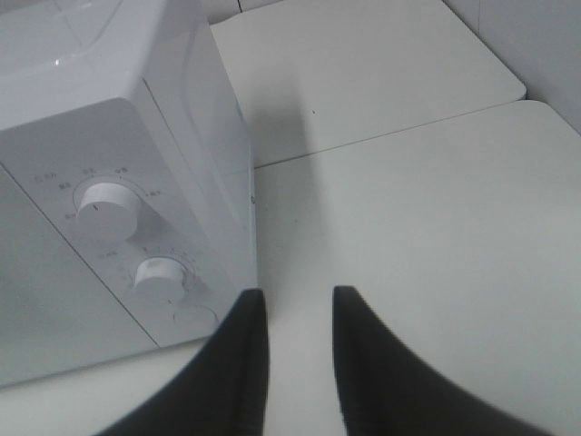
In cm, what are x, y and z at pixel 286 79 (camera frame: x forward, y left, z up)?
(74.8, 0.7, 20.2)

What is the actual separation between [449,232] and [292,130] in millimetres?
277

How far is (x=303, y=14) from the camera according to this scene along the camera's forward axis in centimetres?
93.2

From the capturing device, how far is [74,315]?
1.225ft

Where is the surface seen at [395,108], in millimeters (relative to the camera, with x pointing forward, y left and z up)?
(616, -142, 126)

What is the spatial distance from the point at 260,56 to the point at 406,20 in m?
0.27

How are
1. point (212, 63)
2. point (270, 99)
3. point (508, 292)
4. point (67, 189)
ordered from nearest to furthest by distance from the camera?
point (67, 189) → point (508, 292) → point (212, 63) → point (270, 99)

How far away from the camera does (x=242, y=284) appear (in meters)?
0.40

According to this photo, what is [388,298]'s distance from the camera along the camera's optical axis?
0.41 m

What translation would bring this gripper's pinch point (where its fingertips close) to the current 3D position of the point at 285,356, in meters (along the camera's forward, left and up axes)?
(0.273, 0.009, -0.093)

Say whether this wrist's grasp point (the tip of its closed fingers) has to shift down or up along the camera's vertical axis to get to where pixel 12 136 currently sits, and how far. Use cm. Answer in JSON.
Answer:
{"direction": "up", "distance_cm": 7.6}

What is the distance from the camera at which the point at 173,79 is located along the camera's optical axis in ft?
1.07

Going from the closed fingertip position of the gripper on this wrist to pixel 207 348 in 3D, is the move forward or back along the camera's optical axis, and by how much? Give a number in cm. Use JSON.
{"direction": "back", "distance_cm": 2.8}

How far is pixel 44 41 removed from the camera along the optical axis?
0.35 meters

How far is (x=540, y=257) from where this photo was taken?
399 mm

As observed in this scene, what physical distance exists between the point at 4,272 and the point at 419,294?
0.33 meters

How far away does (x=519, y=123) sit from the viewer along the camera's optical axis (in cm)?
53.4

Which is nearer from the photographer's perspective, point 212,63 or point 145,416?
point 145,416

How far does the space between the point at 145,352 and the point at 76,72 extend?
10.40 inches

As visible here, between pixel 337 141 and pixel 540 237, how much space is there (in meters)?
0.27

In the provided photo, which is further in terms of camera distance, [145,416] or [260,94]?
[260,94]

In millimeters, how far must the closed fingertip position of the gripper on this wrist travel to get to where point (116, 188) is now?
211

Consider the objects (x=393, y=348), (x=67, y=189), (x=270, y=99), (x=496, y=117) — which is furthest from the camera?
(x=270, y=99)

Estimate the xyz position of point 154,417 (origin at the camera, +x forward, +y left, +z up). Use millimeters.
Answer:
(65, 19, -31)

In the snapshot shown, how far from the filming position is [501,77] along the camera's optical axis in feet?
2.00

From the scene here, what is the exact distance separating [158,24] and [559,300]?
0.37m
